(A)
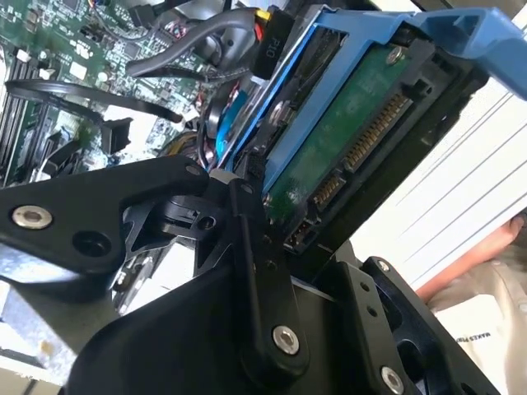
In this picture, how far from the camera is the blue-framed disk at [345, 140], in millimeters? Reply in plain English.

The camera is 102 mm from the blue-framed disk at [345, 140].

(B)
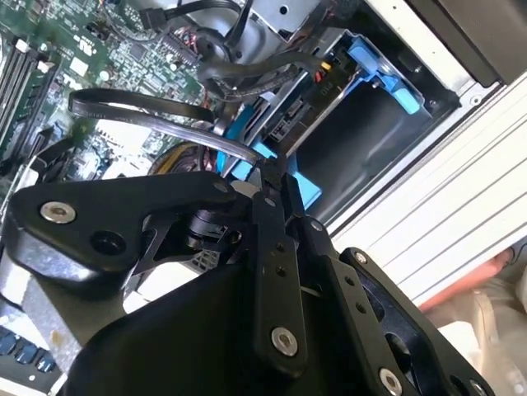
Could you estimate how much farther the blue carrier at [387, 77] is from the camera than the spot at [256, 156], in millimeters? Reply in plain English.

Estimated 31 mm.

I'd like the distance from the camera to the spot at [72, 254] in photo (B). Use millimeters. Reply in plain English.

I'd say 62 mm.

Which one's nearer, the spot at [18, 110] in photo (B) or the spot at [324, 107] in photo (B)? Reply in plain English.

That's the spot at [324, 107] in photo (B).

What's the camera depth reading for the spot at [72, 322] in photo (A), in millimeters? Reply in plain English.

Somewhere near 60 mm.

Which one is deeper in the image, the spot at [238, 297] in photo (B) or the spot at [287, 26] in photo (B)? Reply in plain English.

I think the spot at [287, 26] in photo (B).

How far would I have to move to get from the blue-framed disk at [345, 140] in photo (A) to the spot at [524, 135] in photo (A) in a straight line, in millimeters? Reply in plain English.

It's about 363 mm.

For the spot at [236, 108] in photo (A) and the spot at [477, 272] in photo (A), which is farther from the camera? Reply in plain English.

The spot at [477, 272] in photo (A) is further away.

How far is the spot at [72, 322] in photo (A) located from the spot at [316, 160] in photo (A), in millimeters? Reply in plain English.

83 mm or so.

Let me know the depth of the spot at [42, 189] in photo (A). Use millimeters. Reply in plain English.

Its depth is about 70 mm.

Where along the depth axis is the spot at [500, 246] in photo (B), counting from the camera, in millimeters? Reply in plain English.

The spot at [500, 246] in photo (B) sits about 410 mm away.

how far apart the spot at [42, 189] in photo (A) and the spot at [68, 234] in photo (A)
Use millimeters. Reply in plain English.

It's about 14 mm.

